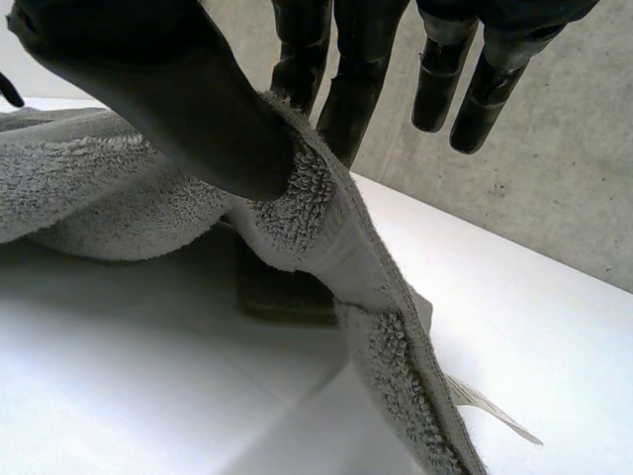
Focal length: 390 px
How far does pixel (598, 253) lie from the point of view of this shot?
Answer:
58.4 centimeters.
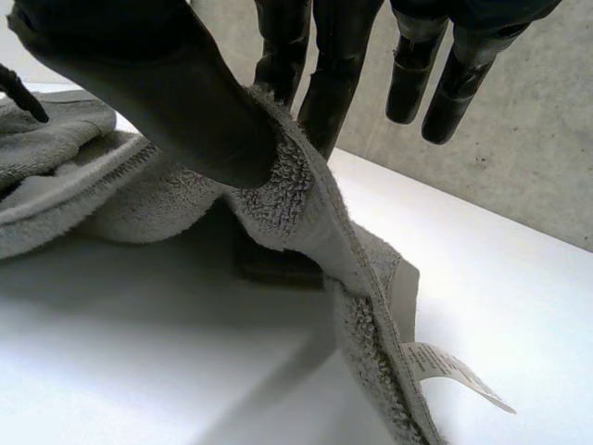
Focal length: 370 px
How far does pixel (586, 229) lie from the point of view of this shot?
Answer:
56.5 centimeters.
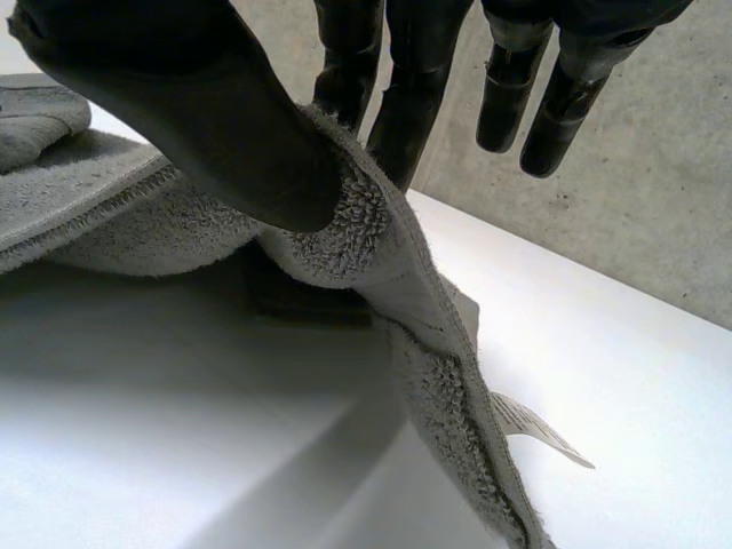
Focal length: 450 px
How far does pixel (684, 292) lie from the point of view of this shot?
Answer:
57.6 centimeters.
